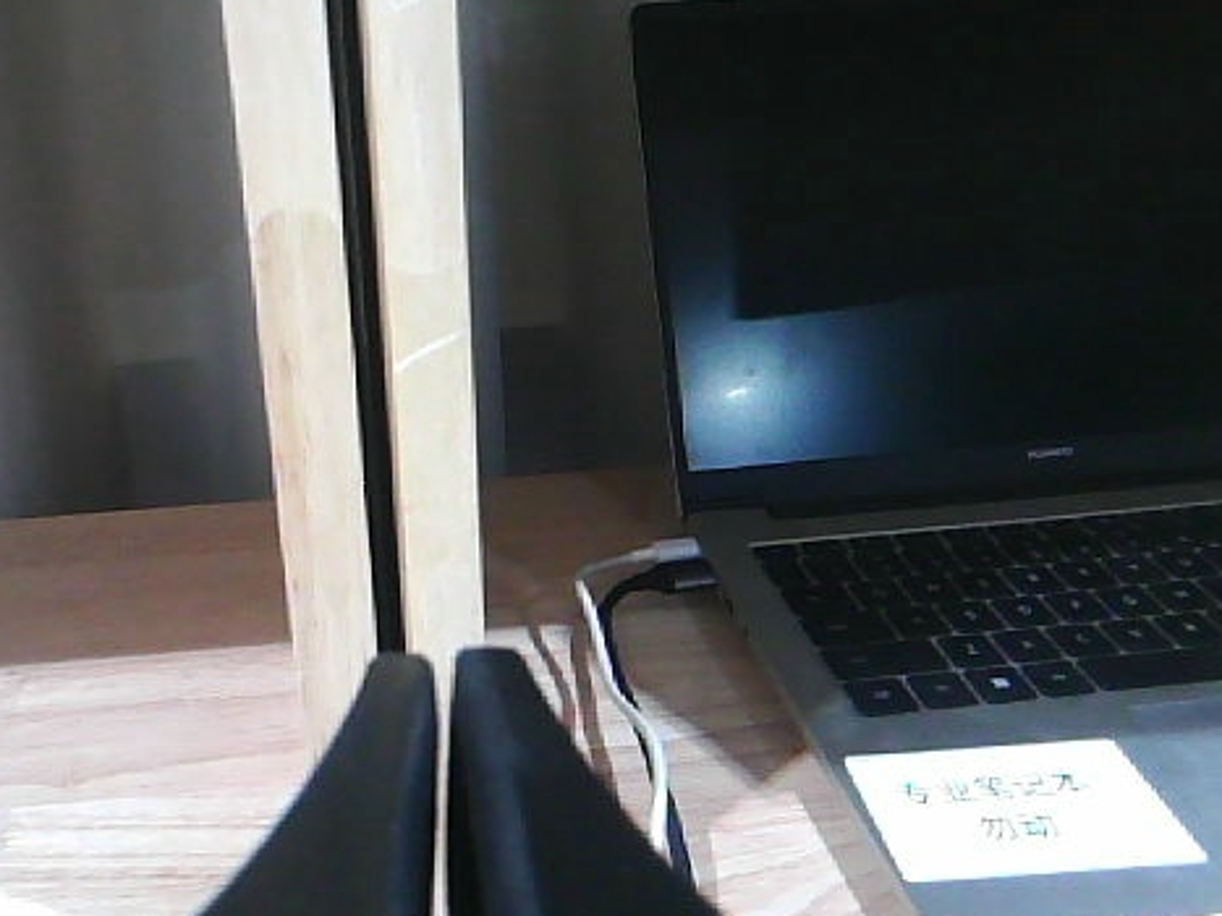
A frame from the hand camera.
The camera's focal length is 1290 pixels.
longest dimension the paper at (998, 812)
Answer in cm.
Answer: about 7.5 cm
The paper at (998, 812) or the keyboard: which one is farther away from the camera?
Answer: the keyboard
